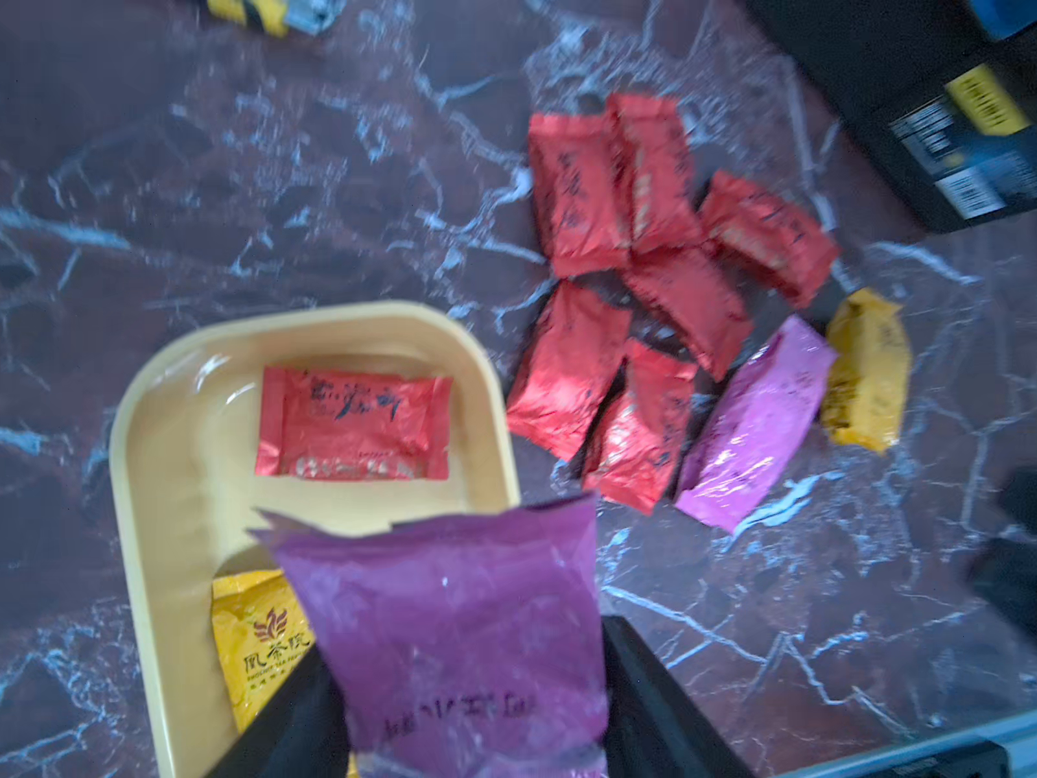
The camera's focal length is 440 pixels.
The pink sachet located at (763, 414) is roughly 0.059 m across.
